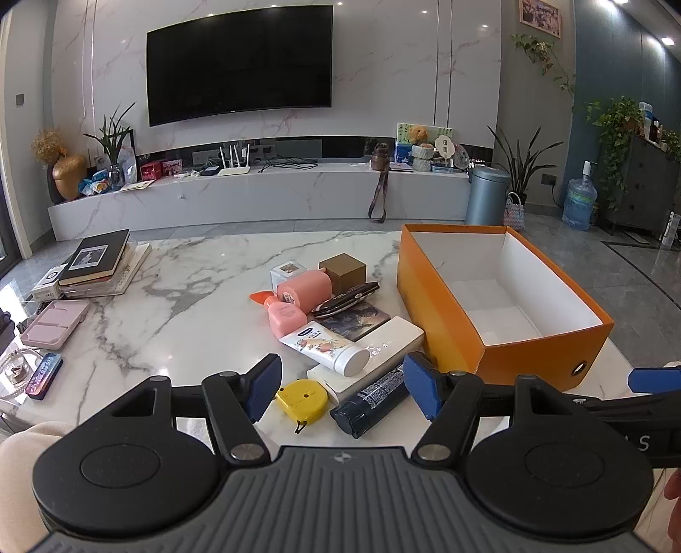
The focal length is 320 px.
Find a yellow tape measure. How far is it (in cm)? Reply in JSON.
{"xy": [302, 400], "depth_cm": 34.4}
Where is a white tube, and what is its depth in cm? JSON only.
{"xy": [325, 347], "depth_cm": 37.1}
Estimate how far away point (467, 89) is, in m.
1.69
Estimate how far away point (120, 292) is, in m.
0.54
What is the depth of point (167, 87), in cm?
145.2
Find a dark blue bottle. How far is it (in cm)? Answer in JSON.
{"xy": [370, 397], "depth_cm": 33.5}
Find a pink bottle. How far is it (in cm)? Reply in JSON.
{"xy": [285, 317], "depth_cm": 43.6}
